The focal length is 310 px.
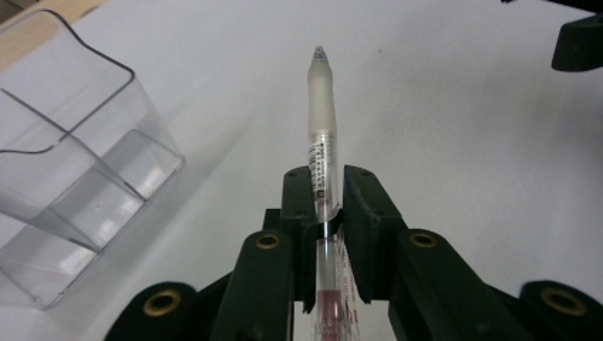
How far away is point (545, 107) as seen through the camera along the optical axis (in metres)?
0.261

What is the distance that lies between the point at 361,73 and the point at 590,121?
0.632ft

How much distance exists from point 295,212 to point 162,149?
6.27 inches

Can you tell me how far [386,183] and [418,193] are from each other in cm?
2.4

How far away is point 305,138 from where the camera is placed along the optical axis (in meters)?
0.243

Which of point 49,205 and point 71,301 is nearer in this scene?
point 49,205

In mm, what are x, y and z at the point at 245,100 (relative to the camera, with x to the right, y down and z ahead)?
(-48, -60, 262)

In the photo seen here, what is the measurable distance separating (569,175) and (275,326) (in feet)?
0.899

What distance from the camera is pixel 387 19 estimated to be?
0.316m

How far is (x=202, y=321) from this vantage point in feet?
0.199

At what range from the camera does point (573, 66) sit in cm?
13.5

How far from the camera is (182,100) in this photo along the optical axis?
26.2 centimetres

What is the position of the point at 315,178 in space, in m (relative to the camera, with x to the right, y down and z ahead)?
(0.004, 0.002, 0.095)

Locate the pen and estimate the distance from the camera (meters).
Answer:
(320, 121), 0.103 meters

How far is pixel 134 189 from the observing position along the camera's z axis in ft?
0.651

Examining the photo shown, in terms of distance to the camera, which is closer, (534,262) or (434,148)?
(534,262)

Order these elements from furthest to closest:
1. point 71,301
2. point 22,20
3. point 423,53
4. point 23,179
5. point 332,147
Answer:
point 423,53
point 71,301
point 22,20
point 23,179
point 332,147

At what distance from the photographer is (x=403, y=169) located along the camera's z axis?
231 mm
